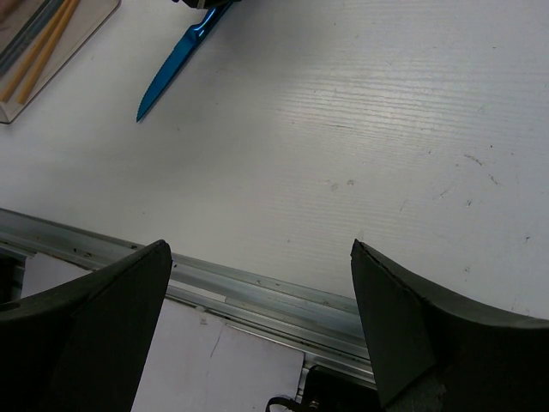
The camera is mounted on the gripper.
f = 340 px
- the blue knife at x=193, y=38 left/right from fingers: left 3.1 in
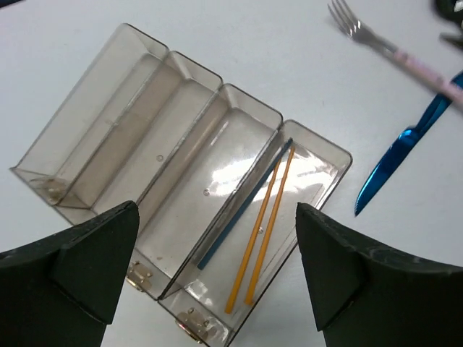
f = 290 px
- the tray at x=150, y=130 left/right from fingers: left 3.9 in
